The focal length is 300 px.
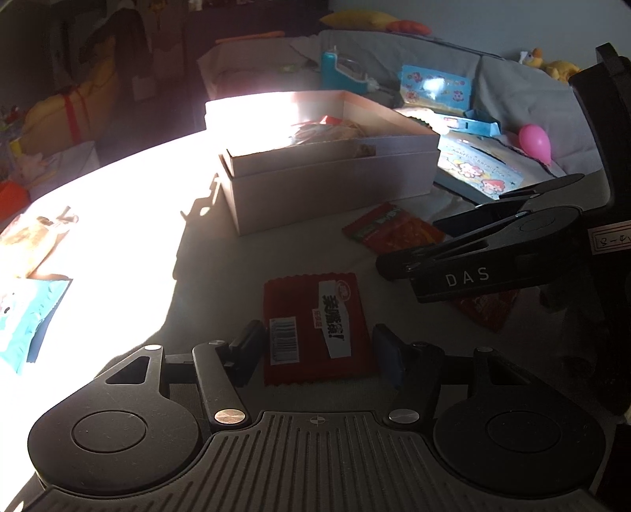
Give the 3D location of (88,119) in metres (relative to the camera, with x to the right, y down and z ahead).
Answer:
(-1.332, -0.828, 1.191)

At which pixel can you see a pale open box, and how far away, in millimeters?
(327, 184), 234 millimeters

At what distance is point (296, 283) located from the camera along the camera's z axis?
0.188 metres

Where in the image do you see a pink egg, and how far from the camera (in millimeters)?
[534, 140], 621 millimeters

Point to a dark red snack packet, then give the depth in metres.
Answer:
(315, 327), 0.164 metres

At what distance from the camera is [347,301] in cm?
17.7

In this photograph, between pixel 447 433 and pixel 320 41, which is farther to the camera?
pixel 320 41

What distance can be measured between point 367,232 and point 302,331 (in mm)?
110

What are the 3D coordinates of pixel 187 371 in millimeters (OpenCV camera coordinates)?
(-43, 38, 88)

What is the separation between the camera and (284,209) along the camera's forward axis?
23.3 cm

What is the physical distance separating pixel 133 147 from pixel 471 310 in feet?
7.466

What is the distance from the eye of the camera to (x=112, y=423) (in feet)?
0.160

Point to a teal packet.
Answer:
(28, 319)

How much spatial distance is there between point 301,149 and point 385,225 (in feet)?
0.310

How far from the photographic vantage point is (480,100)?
2.667 ft

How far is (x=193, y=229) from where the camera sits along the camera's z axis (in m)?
0.237

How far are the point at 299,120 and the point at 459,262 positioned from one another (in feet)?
1.109

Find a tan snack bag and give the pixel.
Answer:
[31,240]

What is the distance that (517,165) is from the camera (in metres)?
0.581

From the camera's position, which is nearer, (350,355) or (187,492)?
(187,492)

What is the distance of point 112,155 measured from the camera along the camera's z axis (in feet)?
5.231

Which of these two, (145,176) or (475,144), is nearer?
(145,176)
